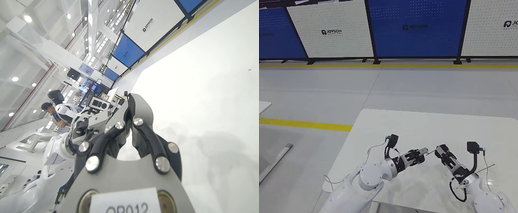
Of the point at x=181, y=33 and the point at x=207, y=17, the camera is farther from the point at x=181, y=33.
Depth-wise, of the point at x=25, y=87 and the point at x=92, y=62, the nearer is the point at x=25, y=87.
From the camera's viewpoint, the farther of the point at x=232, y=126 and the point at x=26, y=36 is the point at x=26, y=36.
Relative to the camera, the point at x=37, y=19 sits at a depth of three hundred nineteen centimetres.
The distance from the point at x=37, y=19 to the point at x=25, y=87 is three hundred six centimetres.
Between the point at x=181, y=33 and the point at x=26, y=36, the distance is four hundred fifty centimetres.
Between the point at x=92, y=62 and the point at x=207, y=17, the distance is five hundred seventy-five centimetres.
